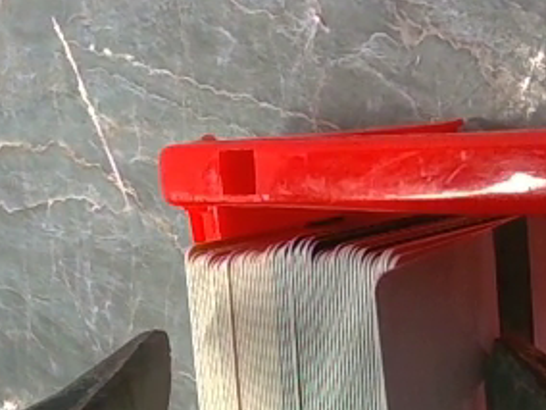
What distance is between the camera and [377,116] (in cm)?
19.1

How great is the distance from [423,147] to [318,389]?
0.190ft

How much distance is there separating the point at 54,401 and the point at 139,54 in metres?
0.148

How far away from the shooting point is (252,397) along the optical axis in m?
0.152

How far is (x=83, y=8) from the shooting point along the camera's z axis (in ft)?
0.817

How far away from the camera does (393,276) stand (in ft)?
0.428

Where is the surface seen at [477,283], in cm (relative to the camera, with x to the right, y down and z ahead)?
(3.9, 1.5, 14.1)

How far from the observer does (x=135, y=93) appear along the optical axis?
0.240 metres

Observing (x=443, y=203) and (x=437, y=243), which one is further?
(x=437, y=243)

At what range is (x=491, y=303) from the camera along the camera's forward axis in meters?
0.143

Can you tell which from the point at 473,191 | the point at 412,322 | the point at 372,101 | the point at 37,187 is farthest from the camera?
the point at 37,187

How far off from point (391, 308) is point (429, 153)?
39mm

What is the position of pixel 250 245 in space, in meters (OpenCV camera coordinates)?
(-0.004, 0.008, 0.152)

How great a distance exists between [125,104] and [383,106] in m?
0.092

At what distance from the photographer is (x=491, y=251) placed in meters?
0.142

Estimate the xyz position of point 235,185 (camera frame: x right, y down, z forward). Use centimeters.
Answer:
(-0.6, -0.3, 12.1)

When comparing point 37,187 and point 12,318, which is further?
point 12,318

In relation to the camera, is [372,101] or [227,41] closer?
[372,101]

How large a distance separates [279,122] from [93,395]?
0.115 metres

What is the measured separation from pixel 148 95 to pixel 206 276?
0.317ft

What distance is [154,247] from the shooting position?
0.245 meters

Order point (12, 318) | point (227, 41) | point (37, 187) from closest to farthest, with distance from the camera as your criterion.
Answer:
point (227, 41)
point (37, 187)
point (12, 318)

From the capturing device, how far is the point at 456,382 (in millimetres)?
139
